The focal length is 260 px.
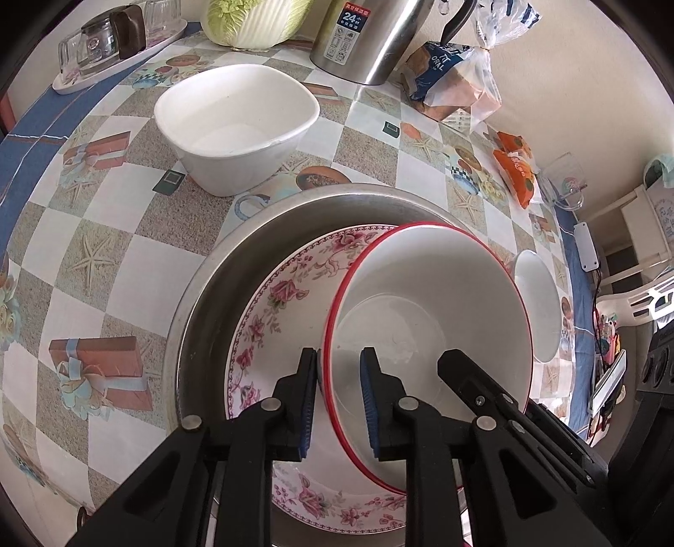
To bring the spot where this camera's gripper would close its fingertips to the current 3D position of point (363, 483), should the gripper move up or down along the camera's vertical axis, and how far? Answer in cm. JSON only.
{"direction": "down", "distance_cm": 7.9}

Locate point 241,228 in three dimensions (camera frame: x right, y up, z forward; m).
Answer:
(-0.044, 0.028, 0.112)

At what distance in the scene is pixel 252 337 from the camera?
0.110 metres

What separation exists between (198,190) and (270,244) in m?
0.107

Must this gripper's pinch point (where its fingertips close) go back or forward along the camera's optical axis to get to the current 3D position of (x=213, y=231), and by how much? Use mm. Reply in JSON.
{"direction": "forward", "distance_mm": 36}

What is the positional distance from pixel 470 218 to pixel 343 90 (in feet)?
0.735

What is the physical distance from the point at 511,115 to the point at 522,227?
0.283 metres

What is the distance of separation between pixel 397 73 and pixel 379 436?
47.8cm

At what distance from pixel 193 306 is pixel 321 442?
0.312 ft

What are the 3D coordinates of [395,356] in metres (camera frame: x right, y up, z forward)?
(0.032, -0.037, 0.136)

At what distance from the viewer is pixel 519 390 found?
0.101 metres

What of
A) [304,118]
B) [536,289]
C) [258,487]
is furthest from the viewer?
[536,289]

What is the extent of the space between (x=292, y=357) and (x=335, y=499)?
0.086 m

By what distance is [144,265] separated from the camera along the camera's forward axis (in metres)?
0.143

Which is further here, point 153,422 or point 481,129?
point 481,129

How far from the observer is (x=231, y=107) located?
0.567ft

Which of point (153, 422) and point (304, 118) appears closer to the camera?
point (153, 422)

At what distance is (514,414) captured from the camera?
0.255ft

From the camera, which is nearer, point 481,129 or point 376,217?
point 376,217

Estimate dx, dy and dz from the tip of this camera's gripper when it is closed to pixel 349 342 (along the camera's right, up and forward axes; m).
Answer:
(0.007, 0.008, 0.000)

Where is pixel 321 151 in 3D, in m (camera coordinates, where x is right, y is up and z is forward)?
(-0.013, 0.128, 0.216)

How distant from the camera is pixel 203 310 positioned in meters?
0.099

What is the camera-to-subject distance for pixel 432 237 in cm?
10.5

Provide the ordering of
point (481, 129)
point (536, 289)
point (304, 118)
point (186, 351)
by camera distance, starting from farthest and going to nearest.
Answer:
point (481, 129), point (536, 289), point (304, 118), point (186, 351)

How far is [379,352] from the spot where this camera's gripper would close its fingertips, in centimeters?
2.4

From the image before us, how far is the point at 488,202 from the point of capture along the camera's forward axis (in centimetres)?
28.8

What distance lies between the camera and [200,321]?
9.8 cm
